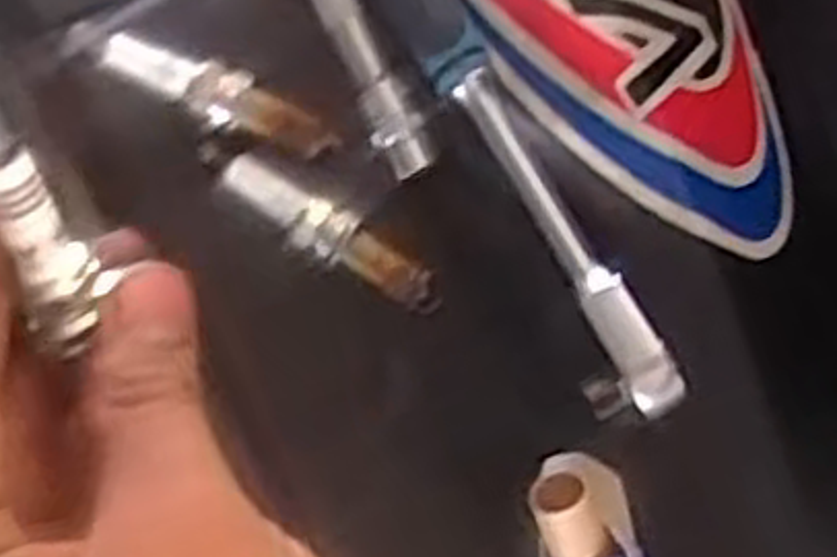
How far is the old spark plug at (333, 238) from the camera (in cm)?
41.9
